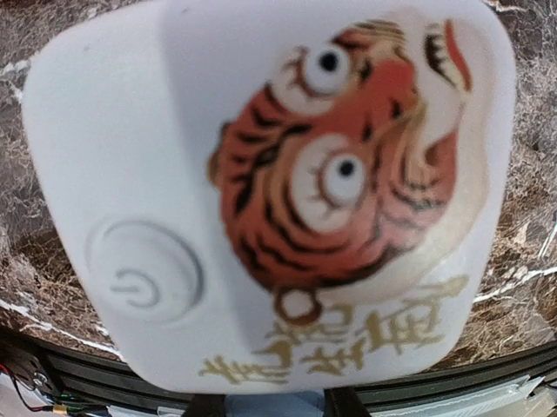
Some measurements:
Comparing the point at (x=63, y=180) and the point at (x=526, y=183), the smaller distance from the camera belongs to the point at (x=63, y=180).
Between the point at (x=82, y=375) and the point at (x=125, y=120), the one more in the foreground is the point at (x=125, y=120).
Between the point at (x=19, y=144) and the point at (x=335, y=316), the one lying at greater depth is the point at (x=19, y=144).
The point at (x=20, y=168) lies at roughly 4.4 inches from the camera.
